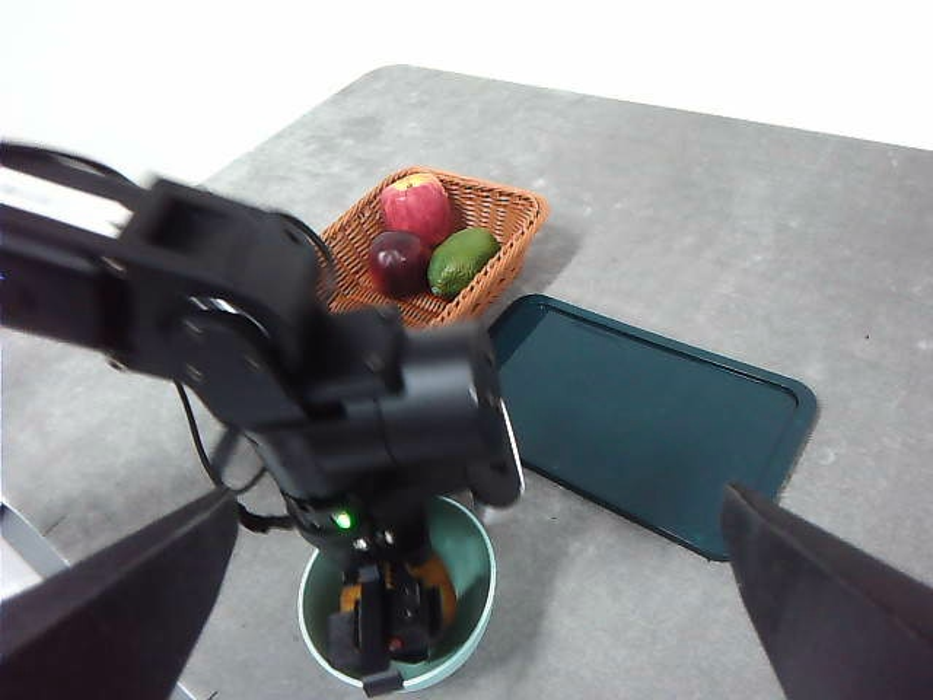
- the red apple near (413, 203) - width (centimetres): 6.5
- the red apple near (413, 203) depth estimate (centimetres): 63.8
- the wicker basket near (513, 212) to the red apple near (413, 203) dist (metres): 0.098
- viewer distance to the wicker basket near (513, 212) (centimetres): 64.1
